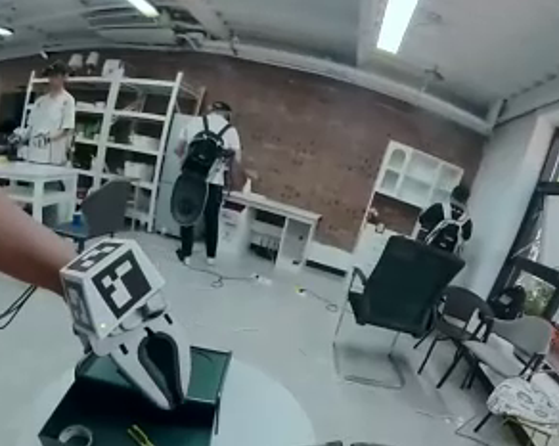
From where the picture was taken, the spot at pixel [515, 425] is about 1393 millimeters away.
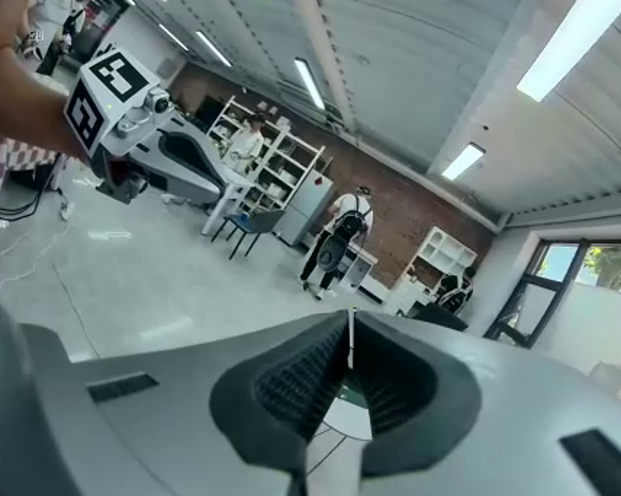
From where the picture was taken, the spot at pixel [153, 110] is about 193 millimeters away.
